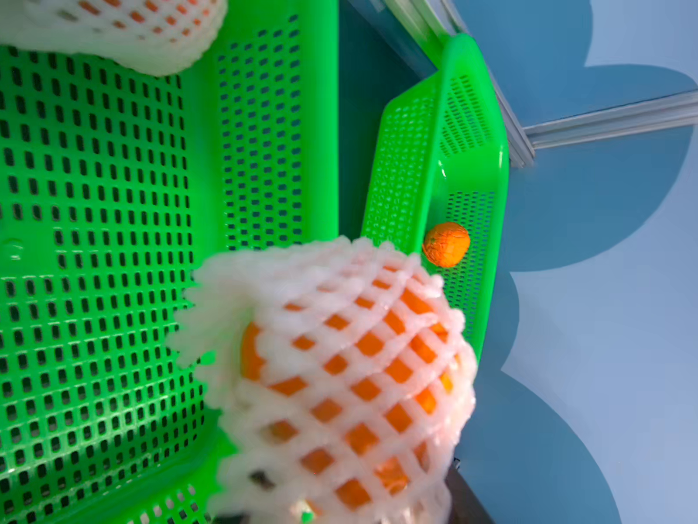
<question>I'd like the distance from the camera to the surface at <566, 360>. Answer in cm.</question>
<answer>The surface at <566, 360> sits about 57.1 cm away.</answer>
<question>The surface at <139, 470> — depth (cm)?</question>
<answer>It's 18.7 cm away.</answer>
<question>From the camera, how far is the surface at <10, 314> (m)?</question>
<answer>I'd estimate 0.142 m.</answer>
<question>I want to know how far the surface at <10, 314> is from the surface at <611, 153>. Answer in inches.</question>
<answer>It's about 30.8 in.</answer>
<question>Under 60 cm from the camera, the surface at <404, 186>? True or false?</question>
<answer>True</answer>
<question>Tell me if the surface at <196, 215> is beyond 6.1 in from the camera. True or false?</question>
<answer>True</answer>
